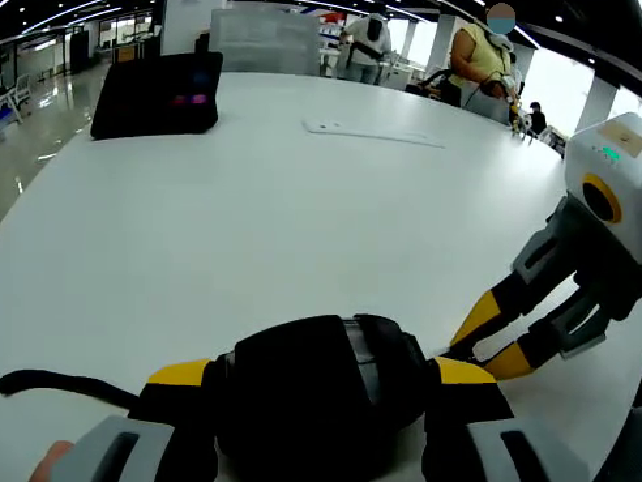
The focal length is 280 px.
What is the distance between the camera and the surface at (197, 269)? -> around 20.0 cm
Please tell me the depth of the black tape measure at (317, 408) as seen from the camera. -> around 7.4 cm
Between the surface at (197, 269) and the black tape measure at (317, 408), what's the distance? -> around 16.0 cm
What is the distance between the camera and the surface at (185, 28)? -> around 320.7 cm
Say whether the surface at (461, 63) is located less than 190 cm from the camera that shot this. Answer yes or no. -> yes
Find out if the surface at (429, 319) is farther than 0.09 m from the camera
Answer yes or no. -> yes
